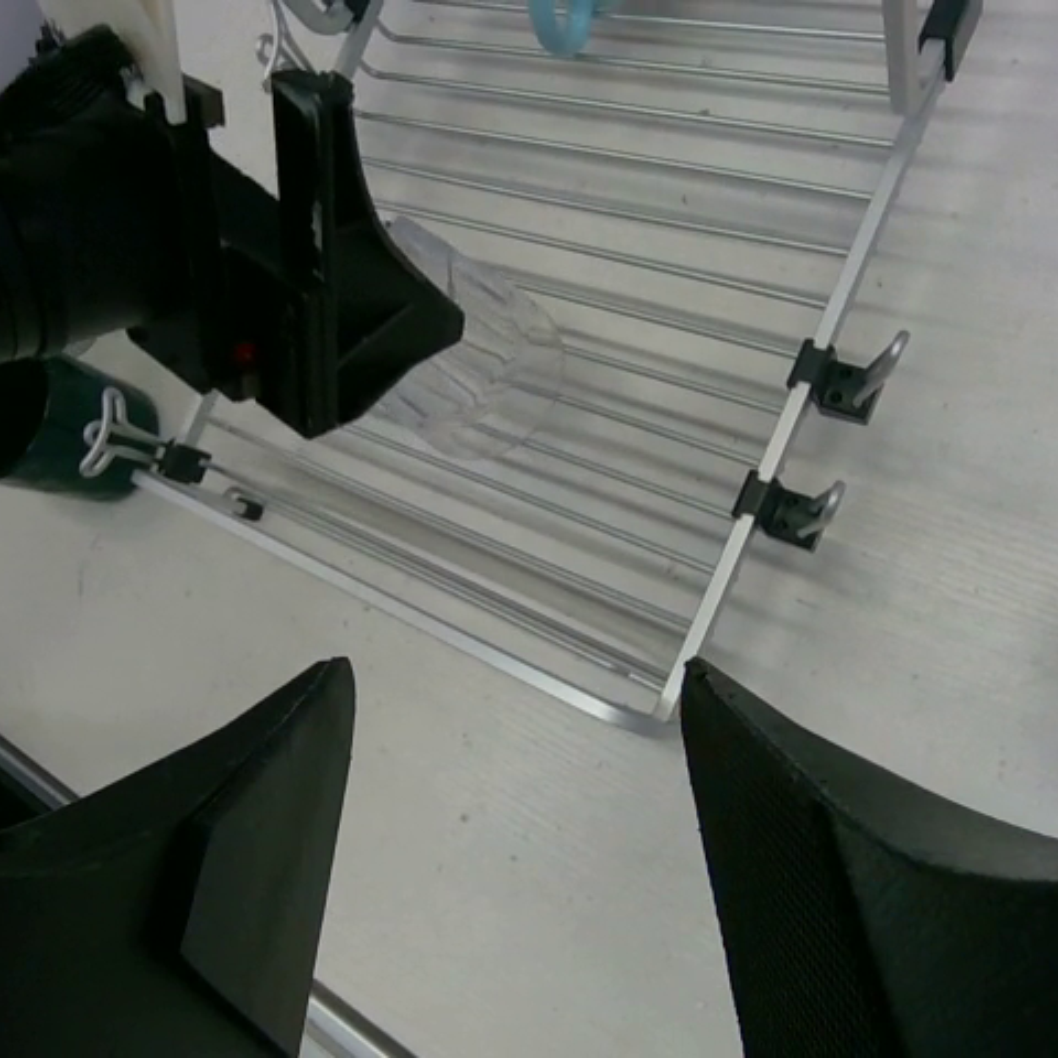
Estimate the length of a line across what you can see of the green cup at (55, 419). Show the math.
Real span ≈ 7.9 cm
Opposite edges: (43, 490), (66, 360)
Span in pixels = √((66 - 43)² + (490 - 360)²) = 132 px
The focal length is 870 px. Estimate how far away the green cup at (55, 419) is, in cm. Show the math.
Depth = focal length × real span / span in pixels = 870 × 7.9 / 132 = 52.1 cm
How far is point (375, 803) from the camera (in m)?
0.454
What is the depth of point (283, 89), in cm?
21.4
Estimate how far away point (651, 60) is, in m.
0.455
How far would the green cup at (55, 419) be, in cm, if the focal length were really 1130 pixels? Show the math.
Depth = focal length × real span / span in pixels = 1130 × 7.9 / 132 = 67.6 cm
